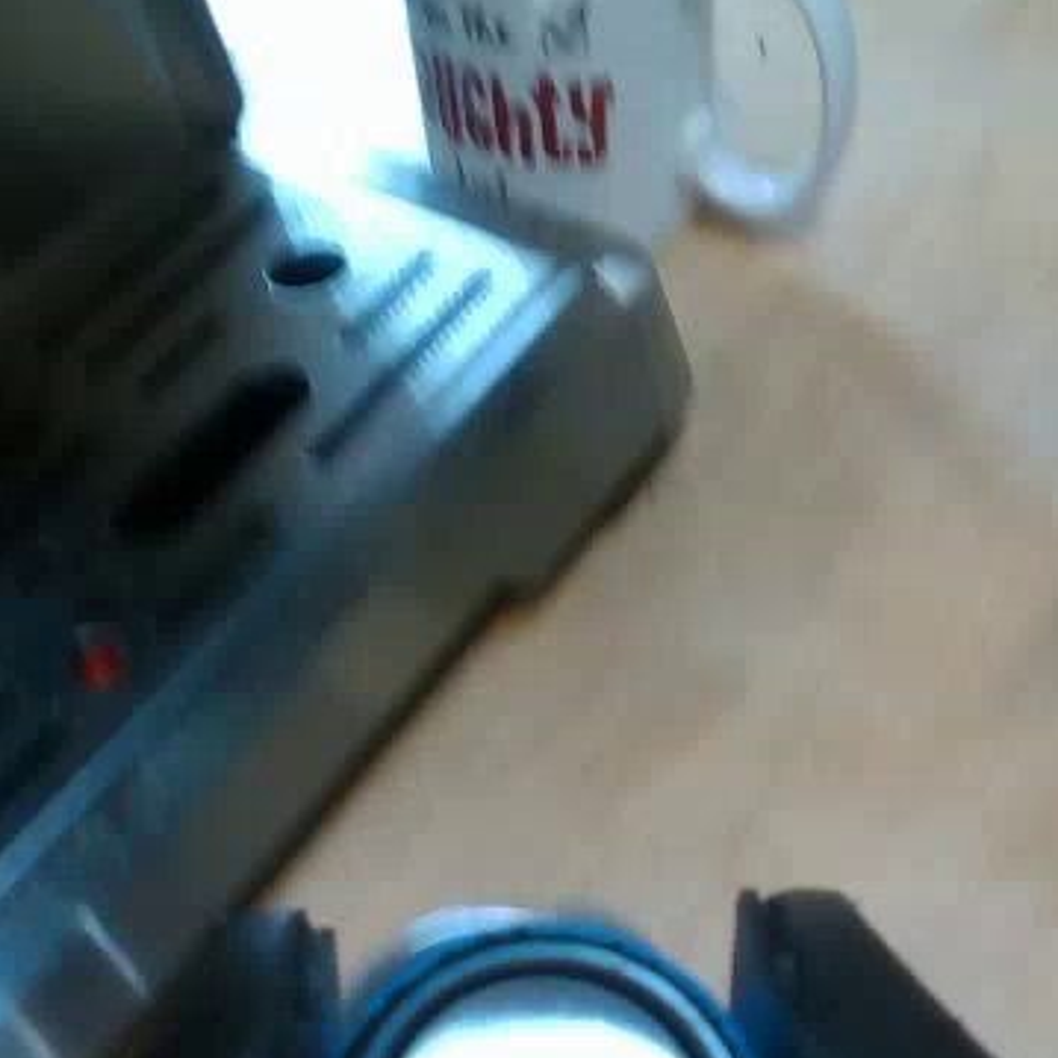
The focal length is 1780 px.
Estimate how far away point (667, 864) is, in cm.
36.3
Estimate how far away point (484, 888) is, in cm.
36.4
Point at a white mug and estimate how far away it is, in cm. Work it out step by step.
Location: (558, 1)
Edges: (419, 66), (856, 66)
Size in pixels = 856 - 419 = 437 px
Actual size: about 11.1 cm
Depth = focal length * actual size / size in pixels = 1780 * 11.1 / 437 = 45.2 cm
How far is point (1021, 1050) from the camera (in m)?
0.33
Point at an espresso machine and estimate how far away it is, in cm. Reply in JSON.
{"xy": [27, 478], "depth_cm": 37.4}
